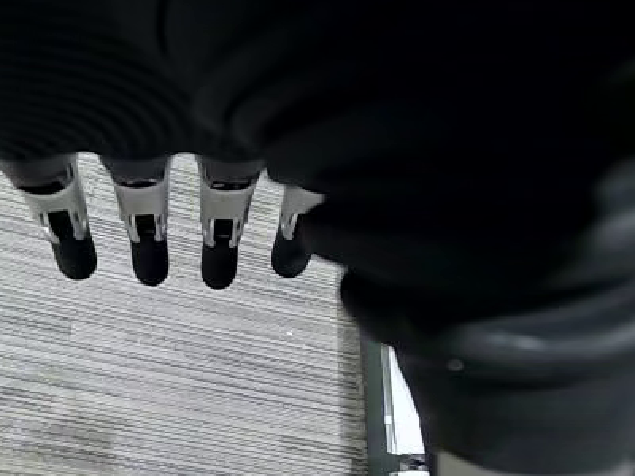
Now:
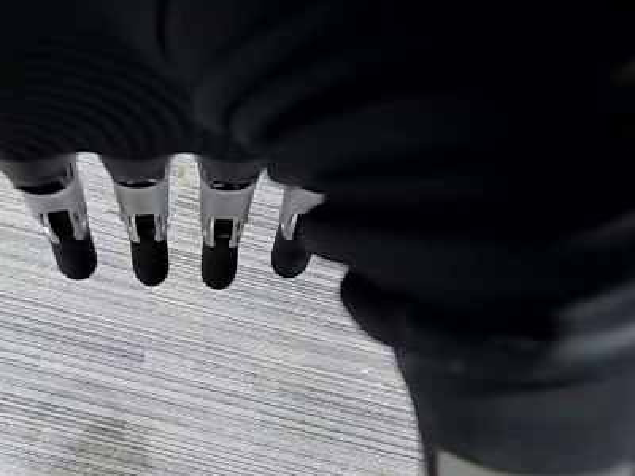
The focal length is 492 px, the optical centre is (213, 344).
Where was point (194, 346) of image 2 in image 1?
[122, 316]
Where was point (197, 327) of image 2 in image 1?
[125, 297]
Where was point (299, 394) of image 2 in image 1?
[228, 358]
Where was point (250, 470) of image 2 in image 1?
[182, 435]
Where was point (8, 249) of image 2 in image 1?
out of view
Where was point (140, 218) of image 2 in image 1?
on the gripper
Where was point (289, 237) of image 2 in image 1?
on the gripper
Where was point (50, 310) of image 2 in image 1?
out of view
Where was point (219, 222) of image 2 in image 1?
on the gripper
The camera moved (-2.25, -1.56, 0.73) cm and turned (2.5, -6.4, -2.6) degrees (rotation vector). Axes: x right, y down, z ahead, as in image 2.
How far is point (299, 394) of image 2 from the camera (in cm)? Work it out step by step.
Same point in image 1: (228, 358)
Lens distortion: small
Corrected for the turn = (228, 358) rotated by (-2.5, 6.4, 2.6) degrees = (282, 382)
Parallax in x = 282 - 299 = -17 px
Pixels from centre = 282 - 213 = 69 px
Depth = (focal length * move right - pixels from centre * move ahead) / parallax = (492 * (-2.25) - 69 * 0.73) / (-17) = (-1107 - 50.37) / (-17) = -1157.37 / (-17) = 68.1 cm
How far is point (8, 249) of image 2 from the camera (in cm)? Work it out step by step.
Same point in image 1: out of view, so can't triangulate
Depth by eye: about 73.2 cm
